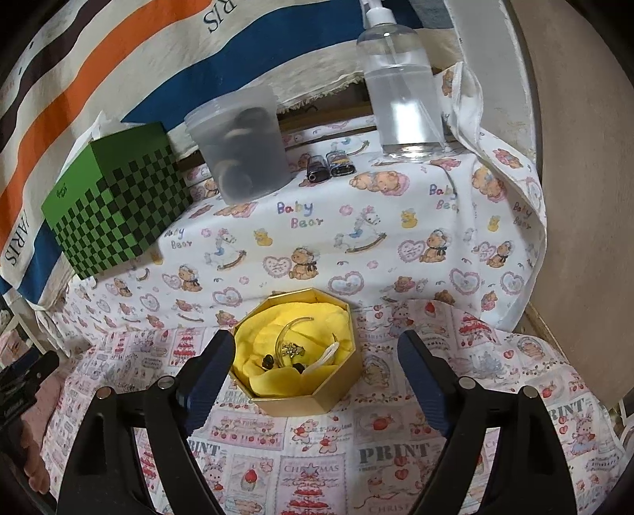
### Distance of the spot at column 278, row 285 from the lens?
25.0 centimetres

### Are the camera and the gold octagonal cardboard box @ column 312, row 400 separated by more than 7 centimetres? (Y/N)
Y

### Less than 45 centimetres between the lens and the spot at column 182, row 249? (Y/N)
Y

